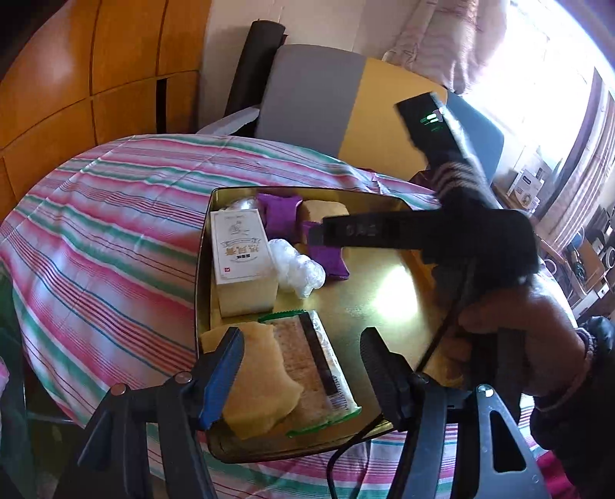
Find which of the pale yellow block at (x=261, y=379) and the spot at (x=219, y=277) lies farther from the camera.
the spot at (x=219, y=277)

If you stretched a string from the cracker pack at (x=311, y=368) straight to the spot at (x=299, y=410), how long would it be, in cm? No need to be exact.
approximately 4 centimeters

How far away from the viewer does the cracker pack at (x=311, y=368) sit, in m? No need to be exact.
approximately 0.17 meters

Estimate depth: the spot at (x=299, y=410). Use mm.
approximately 149 millimeters

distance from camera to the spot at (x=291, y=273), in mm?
approximately 223 millimeters

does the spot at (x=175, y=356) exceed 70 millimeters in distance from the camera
yes

